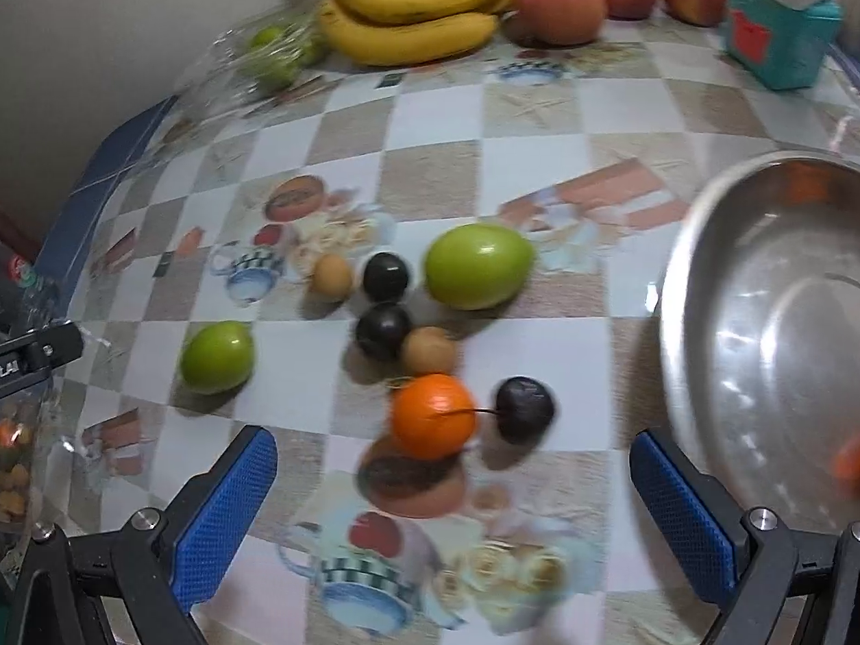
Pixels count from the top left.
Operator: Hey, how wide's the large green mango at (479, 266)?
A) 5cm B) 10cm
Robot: A
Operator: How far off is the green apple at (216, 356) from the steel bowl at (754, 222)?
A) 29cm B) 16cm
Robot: A
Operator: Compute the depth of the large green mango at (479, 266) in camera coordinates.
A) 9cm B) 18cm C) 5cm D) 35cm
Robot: B
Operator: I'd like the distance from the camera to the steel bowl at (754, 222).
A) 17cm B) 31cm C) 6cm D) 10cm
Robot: A
